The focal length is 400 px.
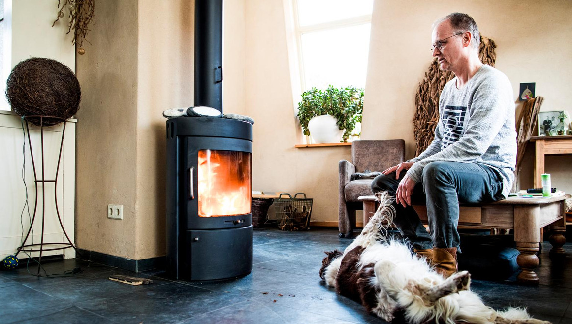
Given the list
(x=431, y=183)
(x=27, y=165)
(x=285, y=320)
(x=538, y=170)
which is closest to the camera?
(x=285, y=320)

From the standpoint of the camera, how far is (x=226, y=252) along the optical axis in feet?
6.74

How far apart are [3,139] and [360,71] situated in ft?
11.9

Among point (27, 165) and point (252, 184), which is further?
point (252, 184)

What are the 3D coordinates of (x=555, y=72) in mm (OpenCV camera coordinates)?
(2447, -811, 3633)

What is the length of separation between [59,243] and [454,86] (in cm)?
245

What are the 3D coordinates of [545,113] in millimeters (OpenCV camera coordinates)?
(2340, -433, 3610)

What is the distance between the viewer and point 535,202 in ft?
6.10

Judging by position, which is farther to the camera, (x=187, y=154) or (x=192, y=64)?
(x=192, y=64)

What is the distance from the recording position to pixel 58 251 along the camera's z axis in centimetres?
265

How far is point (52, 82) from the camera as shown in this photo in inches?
94.6

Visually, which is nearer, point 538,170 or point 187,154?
point 187,154

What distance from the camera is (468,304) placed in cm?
128

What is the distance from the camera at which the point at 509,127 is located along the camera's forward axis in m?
1.93

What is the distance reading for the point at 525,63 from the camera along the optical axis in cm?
374

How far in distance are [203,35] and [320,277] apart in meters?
1.49

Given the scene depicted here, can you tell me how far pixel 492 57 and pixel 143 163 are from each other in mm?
3339

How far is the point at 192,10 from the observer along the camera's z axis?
2.61 metres

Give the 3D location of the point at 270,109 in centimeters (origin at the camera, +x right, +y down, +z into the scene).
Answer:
(-19, -65, 496)

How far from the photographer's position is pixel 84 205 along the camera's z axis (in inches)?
105

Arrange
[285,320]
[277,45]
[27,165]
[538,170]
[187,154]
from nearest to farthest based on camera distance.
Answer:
[285,320], [187,154], [27,165], [538,170], [277,45]

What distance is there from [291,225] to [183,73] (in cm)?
215

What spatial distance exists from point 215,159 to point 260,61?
313 centimetres
